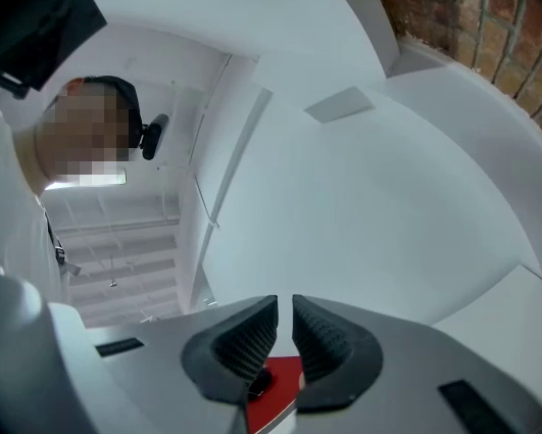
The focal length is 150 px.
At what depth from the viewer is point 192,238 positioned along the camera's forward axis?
7.281ft

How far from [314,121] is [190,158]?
1973 millimetres

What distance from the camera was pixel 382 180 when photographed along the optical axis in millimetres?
471

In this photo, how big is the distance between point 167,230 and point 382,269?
391.0 cm

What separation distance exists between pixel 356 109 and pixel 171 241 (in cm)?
432.6

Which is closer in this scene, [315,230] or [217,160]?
[315,230]

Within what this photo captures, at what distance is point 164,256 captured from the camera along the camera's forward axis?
3.664 metres

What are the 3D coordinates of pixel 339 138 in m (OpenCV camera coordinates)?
(0.288, -0.340, 0.583)

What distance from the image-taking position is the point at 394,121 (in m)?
0.406

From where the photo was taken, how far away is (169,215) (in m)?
2.788

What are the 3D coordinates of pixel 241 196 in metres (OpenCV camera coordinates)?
(-0.231, -0.159, 1.189)

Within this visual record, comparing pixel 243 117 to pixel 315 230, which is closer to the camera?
pixel 315 230

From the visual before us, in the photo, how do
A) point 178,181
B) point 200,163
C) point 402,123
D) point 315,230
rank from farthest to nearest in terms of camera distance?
point 178,181 > point 200,163 > point 315,230 > point 402,123

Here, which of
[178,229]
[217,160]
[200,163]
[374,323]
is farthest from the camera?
[178,229]

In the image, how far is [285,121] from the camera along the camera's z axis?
0.807 m

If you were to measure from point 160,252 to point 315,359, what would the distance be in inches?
176.42

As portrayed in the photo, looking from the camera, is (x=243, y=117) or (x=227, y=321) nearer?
(x=227, y=321)

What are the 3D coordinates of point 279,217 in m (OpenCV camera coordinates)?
(0.047, 0.000, 0.888)

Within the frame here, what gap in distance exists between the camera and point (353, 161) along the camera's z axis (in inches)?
21.60

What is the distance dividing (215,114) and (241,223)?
115.5cm

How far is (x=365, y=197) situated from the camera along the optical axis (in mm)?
523

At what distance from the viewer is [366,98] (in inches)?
16.36

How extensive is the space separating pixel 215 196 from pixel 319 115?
1144 mm
